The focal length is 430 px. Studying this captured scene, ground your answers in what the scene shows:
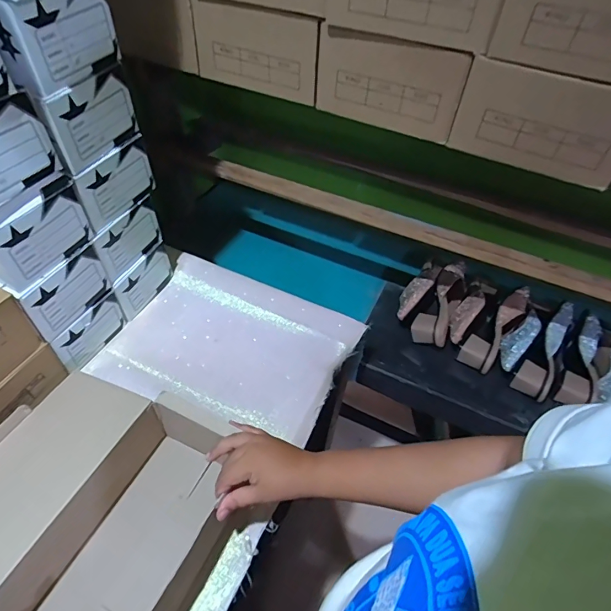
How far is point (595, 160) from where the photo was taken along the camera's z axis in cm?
49.3

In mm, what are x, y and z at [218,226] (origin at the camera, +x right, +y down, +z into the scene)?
(-232, -209, 1136)

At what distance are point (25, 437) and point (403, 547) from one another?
474 mm

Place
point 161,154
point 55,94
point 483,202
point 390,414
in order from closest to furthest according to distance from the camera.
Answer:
1. point 55,94
2. point 483,202
3. point 161,154
4. point 390,414

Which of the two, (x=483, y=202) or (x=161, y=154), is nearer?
(x=483, y=202)

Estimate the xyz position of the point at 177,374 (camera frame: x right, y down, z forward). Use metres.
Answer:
(-0.204, 0.111, 0.682)

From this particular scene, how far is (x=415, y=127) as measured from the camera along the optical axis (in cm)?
56.5

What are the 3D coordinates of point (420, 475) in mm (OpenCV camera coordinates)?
(113, 166, 419)

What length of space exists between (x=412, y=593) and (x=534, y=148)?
1.613 ft

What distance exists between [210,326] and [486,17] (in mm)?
563

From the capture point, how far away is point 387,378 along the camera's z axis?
0.84 m

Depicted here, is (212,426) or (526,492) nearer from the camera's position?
(526,492)

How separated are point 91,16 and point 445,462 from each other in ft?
1.95

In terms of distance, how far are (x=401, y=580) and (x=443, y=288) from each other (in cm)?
73.9

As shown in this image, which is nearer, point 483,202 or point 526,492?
point 526,492

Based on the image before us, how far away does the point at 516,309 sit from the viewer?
0.88 meters

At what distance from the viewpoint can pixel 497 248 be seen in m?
0.70

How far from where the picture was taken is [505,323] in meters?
0.85

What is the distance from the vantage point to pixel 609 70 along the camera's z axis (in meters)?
0.43

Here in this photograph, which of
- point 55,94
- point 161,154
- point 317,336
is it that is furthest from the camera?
point 161,154

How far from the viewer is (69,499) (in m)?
0.48

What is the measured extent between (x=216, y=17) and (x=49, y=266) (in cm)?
40.1

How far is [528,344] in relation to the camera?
2.713ft
